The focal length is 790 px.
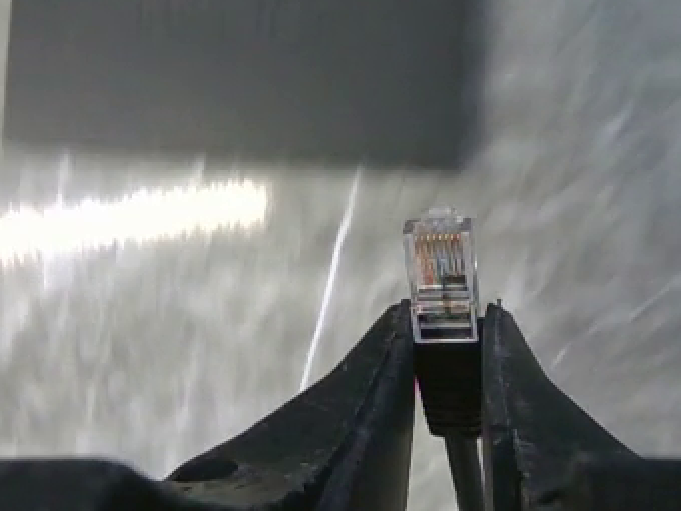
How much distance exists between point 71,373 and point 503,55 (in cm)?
20.4

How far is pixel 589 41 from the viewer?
29.5 cm

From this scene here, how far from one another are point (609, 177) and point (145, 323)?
186mm

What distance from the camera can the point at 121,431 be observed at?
1.034 feet

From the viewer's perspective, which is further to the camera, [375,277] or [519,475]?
[375,277]

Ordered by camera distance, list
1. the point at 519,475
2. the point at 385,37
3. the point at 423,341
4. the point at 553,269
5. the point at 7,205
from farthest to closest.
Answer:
the point at 7,205 → the point at 553,269 → the point at 385,37 → the point at 423,341 → the point at 519,475

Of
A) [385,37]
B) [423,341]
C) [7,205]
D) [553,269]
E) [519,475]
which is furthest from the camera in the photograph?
[7,205]

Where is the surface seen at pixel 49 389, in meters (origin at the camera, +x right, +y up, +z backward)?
(-0.107, -0.050, -0.318)

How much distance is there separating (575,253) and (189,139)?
0.148 m

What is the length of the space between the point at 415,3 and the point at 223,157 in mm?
87

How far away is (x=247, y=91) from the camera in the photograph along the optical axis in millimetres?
283

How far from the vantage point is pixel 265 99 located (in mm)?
282

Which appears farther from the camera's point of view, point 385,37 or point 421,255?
point 385,37

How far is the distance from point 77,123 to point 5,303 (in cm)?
7.8

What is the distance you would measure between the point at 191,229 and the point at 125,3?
0.084m

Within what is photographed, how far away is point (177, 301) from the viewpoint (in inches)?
12.30

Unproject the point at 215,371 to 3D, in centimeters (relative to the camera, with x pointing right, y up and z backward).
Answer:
(-4.6, -4.4, -31.1)

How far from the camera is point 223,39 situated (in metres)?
0.283

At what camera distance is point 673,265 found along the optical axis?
0.960ft

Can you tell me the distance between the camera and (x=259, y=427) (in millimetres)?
92

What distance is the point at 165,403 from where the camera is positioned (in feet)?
1.028

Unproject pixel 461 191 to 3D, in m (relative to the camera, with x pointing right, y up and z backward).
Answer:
(0.047, 0.025, -0.301)
